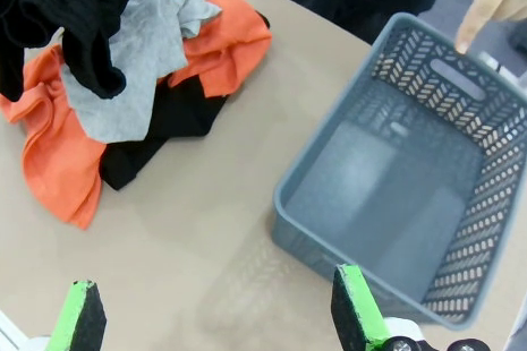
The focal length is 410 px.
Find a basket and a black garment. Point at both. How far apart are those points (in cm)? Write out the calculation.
Basket: pixel (402, 189), depth ≈ 49.2 cm
Black garment: pixel (184, 113), depth ≈ 48.7 cm
Gap across the image ≈ 28.7 cm
Depth gap = 49.2 - 48.7 = 0.5 cm
Straight-line distance = √(gap across the image² + depth gap²) = √(28.7² + 0.5²) = 28.7 cm
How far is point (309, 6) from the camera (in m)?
0.791
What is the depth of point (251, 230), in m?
0.469
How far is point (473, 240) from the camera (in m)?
0.409
